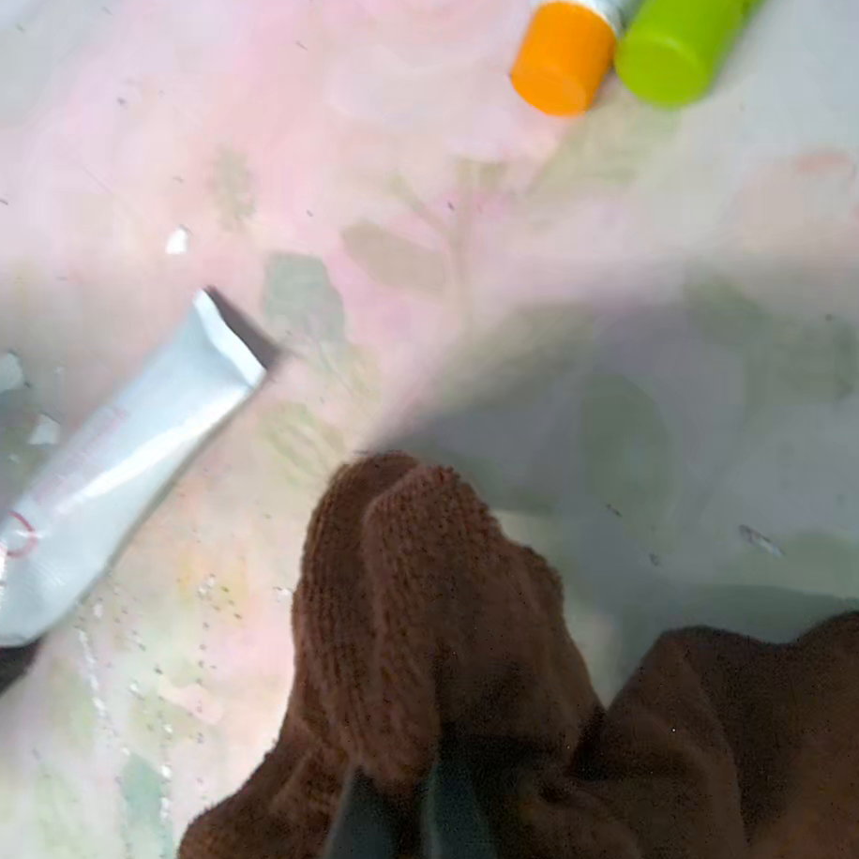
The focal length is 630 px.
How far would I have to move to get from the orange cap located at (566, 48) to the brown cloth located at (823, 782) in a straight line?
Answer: 19.1 centimeters
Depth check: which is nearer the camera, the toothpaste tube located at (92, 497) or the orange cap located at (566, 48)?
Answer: The orange cap
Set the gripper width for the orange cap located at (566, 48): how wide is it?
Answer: 2.7 centimeters
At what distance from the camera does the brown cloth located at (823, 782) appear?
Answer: 14.5 centimeters
